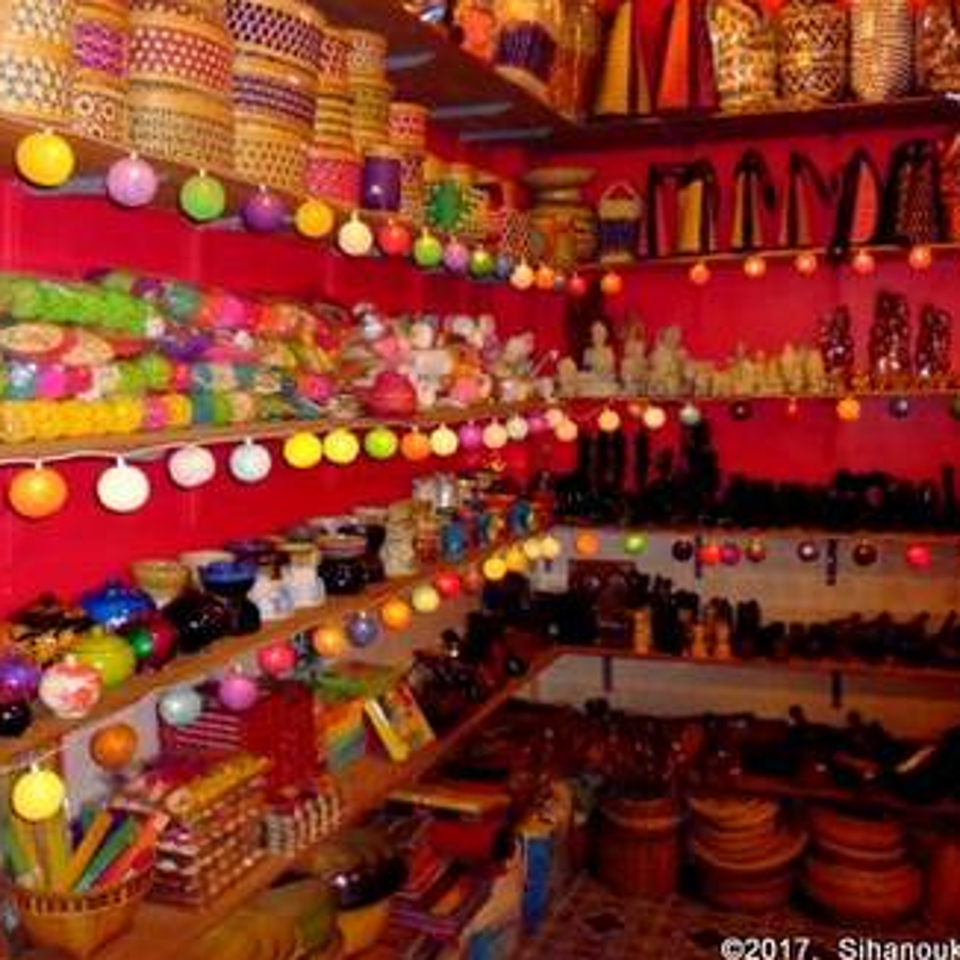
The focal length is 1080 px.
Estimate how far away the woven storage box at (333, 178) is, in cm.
243.0
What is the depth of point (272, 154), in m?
2.158
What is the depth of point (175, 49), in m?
1.891
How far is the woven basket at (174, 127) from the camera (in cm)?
190.2
